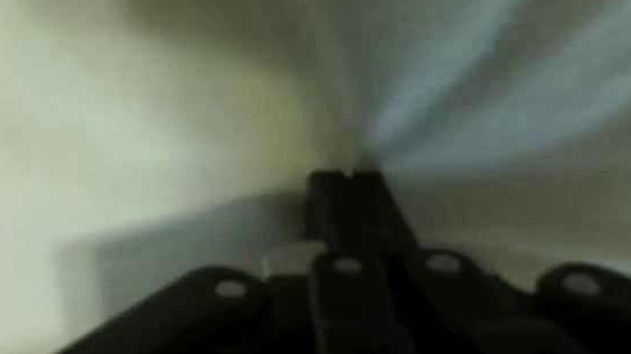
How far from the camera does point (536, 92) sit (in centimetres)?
16.4

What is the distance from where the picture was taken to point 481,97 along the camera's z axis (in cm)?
16.5

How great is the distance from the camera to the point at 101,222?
16.4cm

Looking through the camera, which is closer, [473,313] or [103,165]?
[473,313]

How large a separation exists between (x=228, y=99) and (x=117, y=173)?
0.026m

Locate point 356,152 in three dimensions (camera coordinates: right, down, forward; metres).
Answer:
(0.008, -0.005, 0.171)

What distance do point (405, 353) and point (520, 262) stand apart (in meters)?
0.088

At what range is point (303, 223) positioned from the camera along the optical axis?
0.173m

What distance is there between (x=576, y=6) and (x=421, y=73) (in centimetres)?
2.9

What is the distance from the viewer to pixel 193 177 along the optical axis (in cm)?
16.6

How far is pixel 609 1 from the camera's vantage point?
6.25 inches

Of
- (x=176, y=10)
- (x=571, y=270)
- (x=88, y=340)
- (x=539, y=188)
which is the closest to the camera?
(x=88, y=340)

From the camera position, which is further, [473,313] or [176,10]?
[176,10]

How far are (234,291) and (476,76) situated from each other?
0.228ft

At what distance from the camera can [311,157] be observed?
0.170m

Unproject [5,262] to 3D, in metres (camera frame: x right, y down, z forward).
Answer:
(-0.062, 0.017, 0.162)

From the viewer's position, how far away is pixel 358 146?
17.0 centimetres

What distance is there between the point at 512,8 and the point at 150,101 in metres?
0.069

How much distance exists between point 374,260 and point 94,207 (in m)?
0.061

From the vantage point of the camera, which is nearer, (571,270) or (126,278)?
(571,270)

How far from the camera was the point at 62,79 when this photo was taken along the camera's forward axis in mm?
152

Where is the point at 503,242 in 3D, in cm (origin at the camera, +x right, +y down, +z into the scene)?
(3.8, 1.3, 18.2)

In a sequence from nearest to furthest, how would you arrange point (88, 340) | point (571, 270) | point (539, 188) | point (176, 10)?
point (88, 340), point (571, 270), point (176, 10), point (539, 188)
